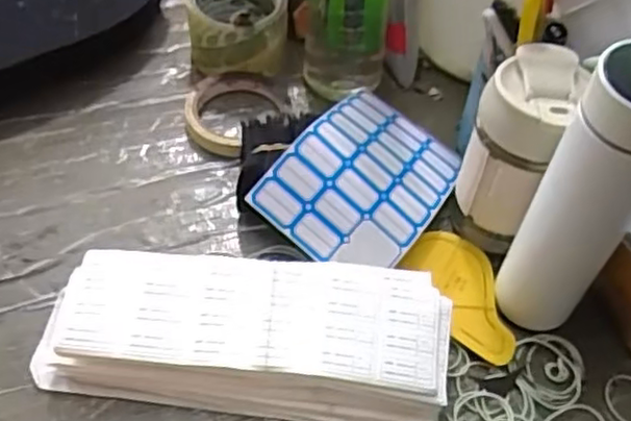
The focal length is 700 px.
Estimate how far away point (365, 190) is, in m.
0.560
